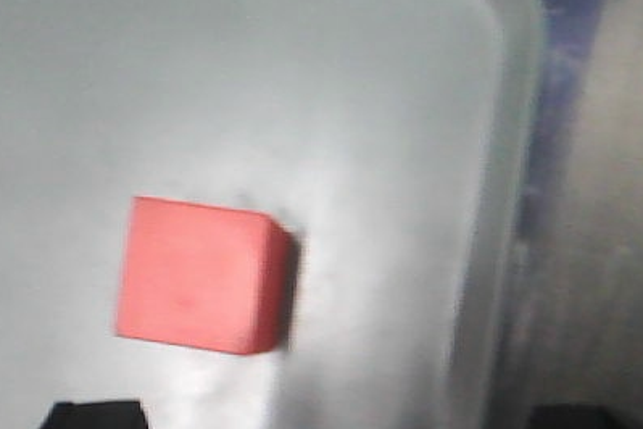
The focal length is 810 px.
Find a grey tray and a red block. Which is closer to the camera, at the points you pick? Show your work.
Grey tray: pixel (50, 57), depth ≈ 25.1 cm
Red block: pixel (203, 266), depth ≈ 20.0 cm
Comparison: 20.0 < 25.1
Closer: red block
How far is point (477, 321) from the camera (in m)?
0.22
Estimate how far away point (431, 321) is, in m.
0.23
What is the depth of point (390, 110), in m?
0.24
